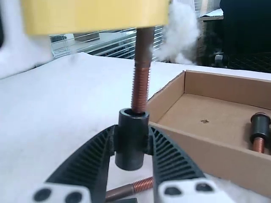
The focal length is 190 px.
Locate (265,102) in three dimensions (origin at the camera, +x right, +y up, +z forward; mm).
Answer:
(172, -2, 264)

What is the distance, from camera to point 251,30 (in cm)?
61.9

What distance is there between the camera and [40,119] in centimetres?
32.8

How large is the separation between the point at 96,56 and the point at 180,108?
0.466m

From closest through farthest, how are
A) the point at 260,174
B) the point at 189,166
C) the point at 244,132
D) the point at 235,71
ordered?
the point at 189,166
the point at 260,174
the point at 244,132
the point at 235,71

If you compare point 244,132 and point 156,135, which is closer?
point 156,135

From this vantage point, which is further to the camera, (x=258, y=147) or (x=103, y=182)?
(x=258, y=147)

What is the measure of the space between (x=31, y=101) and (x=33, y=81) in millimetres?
144

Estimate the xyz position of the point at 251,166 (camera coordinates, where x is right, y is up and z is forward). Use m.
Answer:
(0.092, -0.053, 0.158)

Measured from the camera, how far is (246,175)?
0.167m

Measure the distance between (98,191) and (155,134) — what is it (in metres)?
0.047

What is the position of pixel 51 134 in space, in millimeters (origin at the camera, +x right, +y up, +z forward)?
(-131, -48, 285)

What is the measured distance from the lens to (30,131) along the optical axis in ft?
0.982

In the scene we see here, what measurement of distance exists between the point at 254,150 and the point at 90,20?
0.659ft

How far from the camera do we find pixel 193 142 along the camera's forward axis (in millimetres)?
184

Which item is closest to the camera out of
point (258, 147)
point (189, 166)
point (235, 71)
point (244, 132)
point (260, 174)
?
point (189, 166)

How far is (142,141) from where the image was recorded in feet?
0.372

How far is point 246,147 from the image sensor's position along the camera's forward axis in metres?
0.209

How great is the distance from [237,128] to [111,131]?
18.6 centimetres

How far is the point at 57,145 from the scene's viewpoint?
0.854 ft

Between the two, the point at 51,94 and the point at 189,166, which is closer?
the point at 189,166

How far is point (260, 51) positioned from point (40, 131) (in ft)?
2.233

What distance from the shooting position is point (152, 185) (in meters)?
0.183
